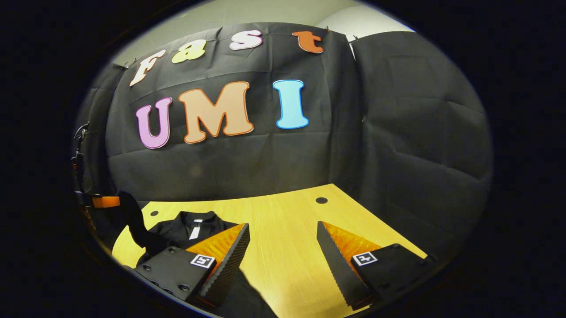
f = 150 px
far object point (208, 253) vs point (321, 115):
Point (321, 115)
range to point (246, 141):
705 mm
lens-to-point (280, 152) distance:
749 mm
